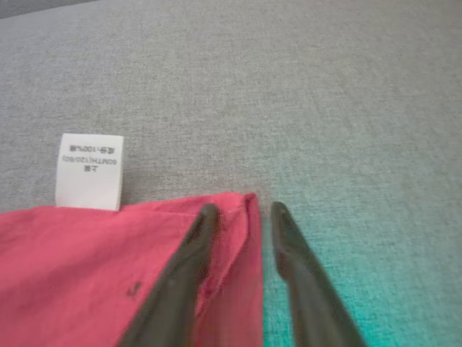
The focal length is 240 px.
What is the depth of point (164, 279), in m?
0.073
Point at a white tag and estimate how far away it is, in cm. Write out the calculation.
Position in the image: (89, 172)
Endpoints: (87, 208), (91, 134)
Size in pixels = √((91 − 87)² + (208 − 134)²) = 74 px
Physical size ≈ 3.2 cm
Distance from the camera = focal length × physical size / size in pixels = 240 × 3.2 / 74 = 10.4 cm
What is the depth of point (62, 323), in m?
0.089
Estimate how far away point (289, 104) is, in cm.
13.3
